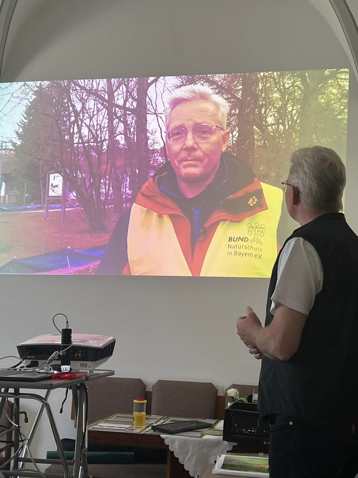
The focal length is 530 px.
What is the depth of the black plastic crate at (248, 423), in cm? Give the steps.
Opposite edges: (223, 423), (267, 424)
True span ≈ 21.3 cm
Apparent span = √((267 - 223)² + (424 - 423)²) = 44 px
Distance from the camera = focal length × true span / apparent span = 530 × 21.3 / 44 = 256.6 cm
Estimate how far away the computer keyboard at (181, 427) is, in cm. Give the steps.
Opposite edges: (153, 431), (206, 421)
True span ≈ 29.4 cm
Apparent span = √((206 - 153)² + (431 - 421)²) = 54 px
Distance from the camera = focal length × true span / apparent span = 530 × 29.4 / 54 = 288.6 cm
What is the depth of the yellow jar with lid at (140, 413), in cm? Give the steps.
Opposite edges: (140, 399), (139, 427)
True span ≈ 16.4 cm
Apparent span = √((140 - 139)² + (427 - 399)²) = 28 px
Distance from the camera = focal length × true span / apparent span = 530 × 16.4 / 28 = 310.4 cm
